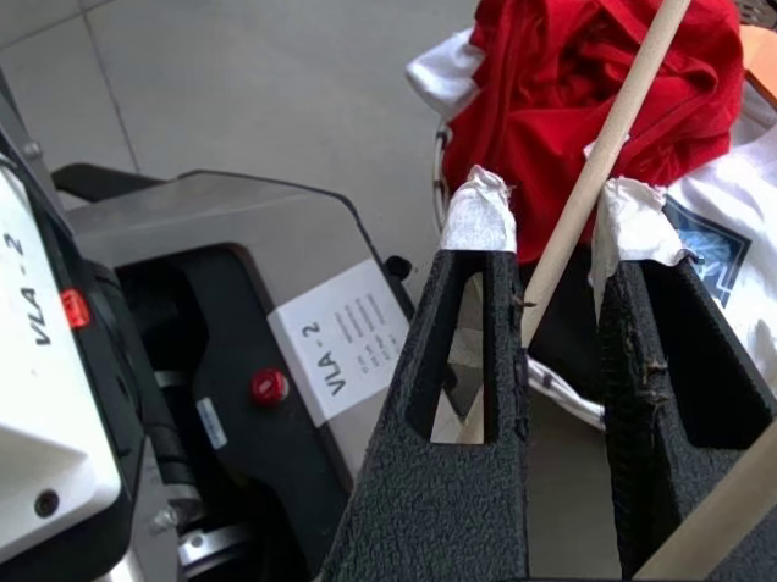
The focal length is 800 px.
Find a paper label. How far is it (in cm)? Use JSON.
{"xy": [340, 328], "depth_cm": 62.1}
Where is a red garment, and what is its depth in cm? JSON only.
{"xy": [567, 7], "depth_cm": 49.7}
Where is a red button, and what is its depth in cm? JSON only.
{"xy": [269, 383], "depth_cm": 61.0}
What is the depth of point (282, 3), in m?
1.06
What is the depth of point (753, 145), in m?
0.56
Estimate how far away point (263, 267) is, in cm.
65.1
